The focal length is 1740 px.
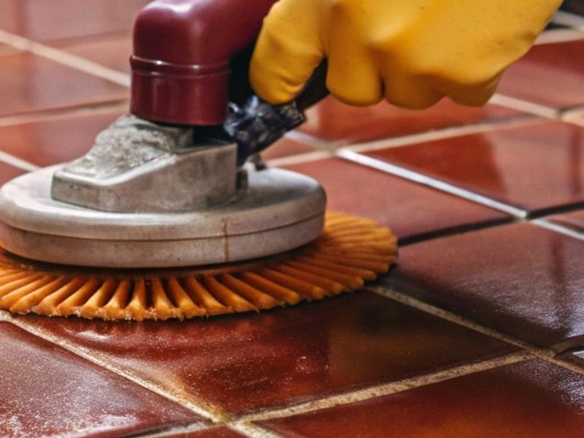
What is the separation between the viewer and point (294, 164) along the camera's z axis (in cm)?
202

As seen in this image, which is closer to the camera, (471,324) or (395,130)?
(471,324)

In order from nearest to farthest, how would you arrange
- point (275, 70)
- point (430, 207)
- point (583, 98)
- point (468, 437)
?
point (468, 437)
point (275, 70)
point (430, 207)
point (583, 98)

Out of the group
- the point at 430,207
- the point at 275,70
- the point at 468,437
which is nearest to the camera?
the point at 468,437

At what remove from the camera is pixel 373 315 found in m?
1.52

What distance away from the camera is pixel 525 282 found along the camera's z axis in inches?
63.5

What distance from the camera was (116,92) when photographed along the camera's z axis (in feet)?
7.68

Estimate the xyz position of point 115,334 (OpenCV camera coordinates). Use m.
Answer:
(-0.15, 0.10, 1.46)

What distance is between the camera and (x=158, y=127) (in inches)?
59.8

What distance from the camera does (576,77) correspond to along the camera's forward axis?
2.45 meters

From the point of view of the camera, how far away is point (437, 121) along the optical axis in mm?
2203

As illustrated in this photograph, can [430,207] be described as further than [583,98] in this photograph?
No

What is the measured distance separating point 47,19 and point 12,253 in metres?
1.22

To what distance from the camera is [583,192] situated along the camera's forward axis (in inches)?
74.7

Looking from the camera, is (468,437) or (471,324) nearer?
(468,437)

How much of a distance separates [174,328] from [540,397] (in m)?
0.32

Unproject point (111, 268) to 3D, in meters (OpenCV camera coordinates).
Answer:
(-0.16, 0.04, 1.54)

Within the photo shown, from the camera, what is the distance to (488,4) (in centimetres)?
144

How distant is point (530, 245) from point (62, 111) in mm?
757

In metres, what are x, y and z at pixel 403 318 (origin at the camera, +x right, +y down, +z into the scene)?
(0.10, 0.09, 1.52)

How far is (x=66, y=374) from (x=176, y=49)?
0.95 ft

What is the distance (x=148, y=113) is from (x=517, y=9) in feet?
1.07

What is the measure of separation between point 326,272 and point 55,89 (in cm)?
87
